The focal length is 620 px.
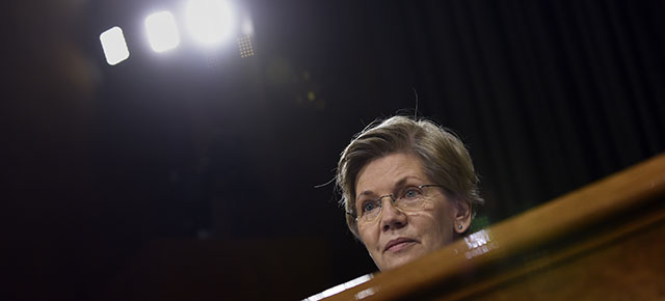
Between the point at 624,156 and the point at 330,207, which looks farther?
the point at 330,207

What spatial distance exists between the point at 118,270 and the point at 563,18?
2.19 metres

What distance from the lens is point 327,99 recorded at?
2.80m

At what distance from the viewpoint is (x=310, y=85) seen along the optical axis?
2.83 meters

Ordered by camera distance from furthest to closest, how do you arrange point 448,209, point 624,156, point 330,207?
point 330,207 → point 624,156 → point 448,209

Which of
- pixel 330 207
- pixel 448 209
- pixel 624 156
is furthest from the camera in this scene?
pixel 330 207

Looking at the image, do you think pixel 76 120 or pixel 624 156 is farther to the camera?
pixel 76 120

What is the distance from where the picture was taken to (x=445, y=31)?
2.56 meters

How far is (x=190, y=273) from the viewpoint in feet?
8.94

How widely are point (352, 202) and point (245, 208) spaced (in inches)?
66.3

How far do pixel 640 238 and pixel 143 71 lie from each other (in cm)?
300

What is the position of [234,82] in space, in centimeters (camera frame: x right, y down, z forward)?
(-49, -34, 305)

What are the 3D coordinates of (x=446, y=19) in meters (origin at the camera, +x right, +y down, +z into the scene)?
(0.47, -0.55, 2.56)

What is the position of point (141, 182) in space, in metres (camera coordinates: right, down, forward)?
(-0.93, 0.16, 3.02)

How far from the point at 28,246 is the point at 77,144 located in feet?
1.69

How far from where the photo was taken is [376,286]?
0.39 metres

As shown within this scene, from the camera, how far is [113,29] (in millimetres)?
3033

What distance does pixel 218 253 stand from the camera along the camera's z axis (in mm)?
2811

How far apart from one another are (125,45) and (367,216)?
7.23 ft

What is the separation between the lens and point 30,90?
2.83 metres

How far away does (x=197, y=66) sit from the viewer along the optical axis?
10.1 ft

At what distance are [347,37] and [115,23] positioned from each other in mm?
1180
